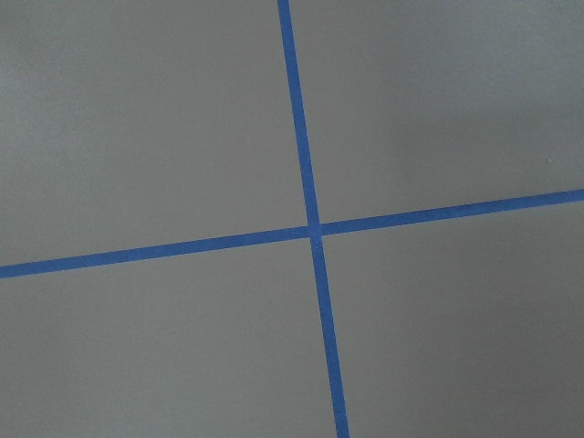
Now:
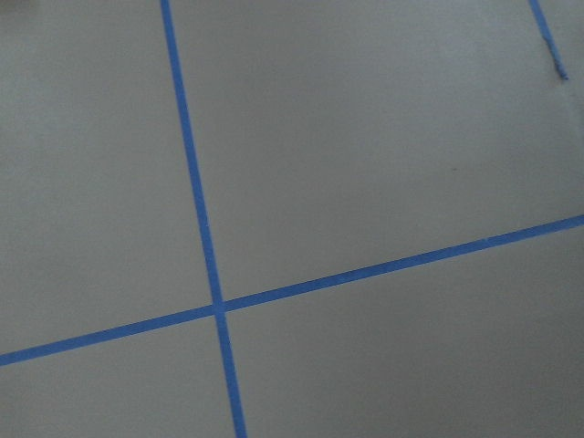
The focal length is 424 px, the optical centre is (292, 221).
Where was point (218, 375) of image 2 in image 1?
[310, 302]
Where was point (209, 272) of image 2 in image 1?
[307, 190]
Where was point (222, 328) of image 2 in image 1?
[317, 253]
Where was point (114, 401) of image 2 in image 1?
[196, 318]
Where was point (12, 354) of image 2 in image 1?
[88, 257]
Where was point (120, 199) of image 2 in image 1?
[213, 99]
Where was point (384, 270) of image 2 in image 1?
[506, 207]
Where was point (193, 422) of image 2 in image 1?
[280, 349]
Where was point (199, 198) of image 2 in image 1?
[301, 106]
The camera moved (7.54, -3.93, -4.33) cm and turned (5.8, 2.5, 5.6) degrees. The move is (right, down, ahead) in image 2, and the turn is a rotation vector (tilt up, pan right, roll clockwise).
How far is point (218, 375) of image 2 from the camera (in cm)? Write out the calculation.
Match in image 1: (310, 302)
Lens distortion: small
Without the rotation = (310, 302) rotated by (-5.8, -2.5, -5.6) degrees = (302, 346)
Shift in x = 302 − 218 = 84 px
Pixels from centre = 302 − 292 = 10 px
Depth = (focal length × move right − pixels from centre × move ahead) ÷ shift = (424 × 7.54 − 10 × (-4.33)) ÷ 84 = (3196.96 − (-43.3)) ÷ 84 = 3240.26 ÷ 84 = 38.6 cm
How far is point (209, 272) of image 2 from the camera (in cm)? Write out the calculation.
Match in image 1: (307, 190)
Lens distortion: small
Without the rotation = (307, 190) rotated by (-5.8, -2.5, -5.6) degrees = (287, 233)
Shift in x = 287 − 209 = 78 px
Pixels from centre = 287 − 292 = -5 px
Depth = (focal length × move right − pixels from centre × move ahead) ÷ shift = (424 × 7.54 − (-5) × (-4.33)) ÷ 78 = (3196.96 − 21.65) ÷ 78 = 3175.31 ÷ 78 = 40.7 cm
